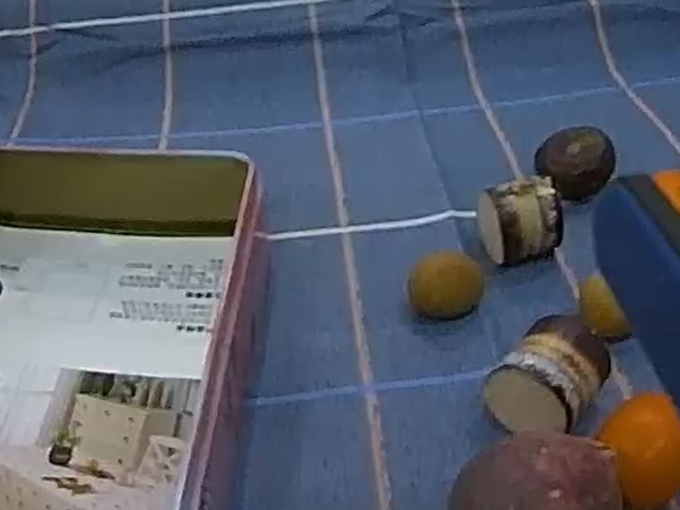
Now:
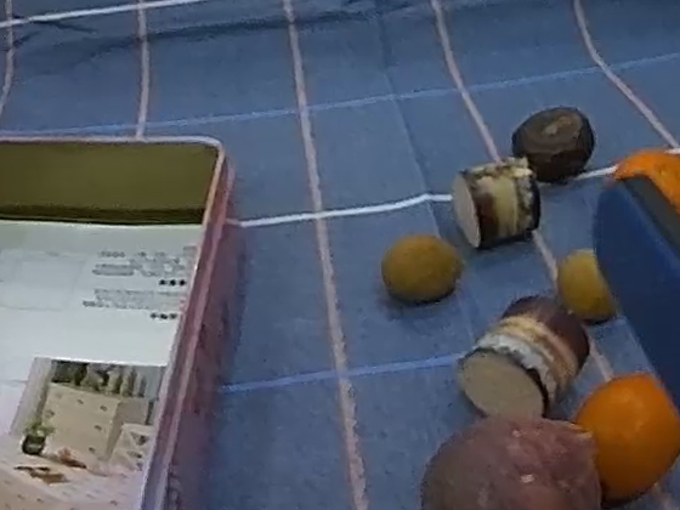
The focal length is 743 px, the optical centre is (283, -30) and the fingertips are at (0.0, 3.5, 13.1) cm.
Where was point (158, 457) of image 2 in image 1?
[192, 471]
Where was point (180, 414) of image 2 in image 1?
[213, 428]
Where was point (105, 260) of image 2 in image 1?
[131, 271]
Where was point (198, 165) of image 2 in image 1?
[226, 179]
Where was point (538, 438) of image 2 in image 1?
[565, 456]
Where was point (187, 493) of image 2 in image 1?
[217, 506]
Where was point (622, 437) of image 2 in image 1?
[643, 455]
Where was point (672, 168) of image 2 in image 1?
out of view
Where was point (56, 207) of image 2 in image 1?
[81, 217]
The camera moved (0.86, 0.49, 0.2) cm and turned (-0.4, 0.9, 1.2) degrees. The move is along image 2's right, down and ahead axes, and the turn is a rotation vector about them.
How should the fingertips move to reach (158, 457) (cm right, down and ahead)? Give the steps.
Match in image 1: (192, 471)
Lens distortion: too large to triangulate
Depth by eye ≈ 15.9 cm
Right of the camera ≈ -3.2 cm
Down from the camera ≈ 12.5 cm
Offset = (right, down, depth) − fingertips = (-3.2, 12.5, 15.9) − (0.0, 3.5, 13.1) = (-3.2, 9.0, 2.8) cm
Between the fingers? no
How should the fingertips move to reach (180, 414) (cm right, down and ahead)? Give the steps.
Match in image 1: (213, 428)
Lens distortion: too large to triangulate
Depth by eye ≈ 17.8 cm
Right of the camera ≈ -2.9 cm
Down from the camera ≈ 12.3 cm
Offset = (right, down, depth) − fingertips = (-2.9, 12.3, 17.8) − (0.0, 3.5, 13.1) = (-2.9, 8.8, 4.7) cm
Between the fingers? no
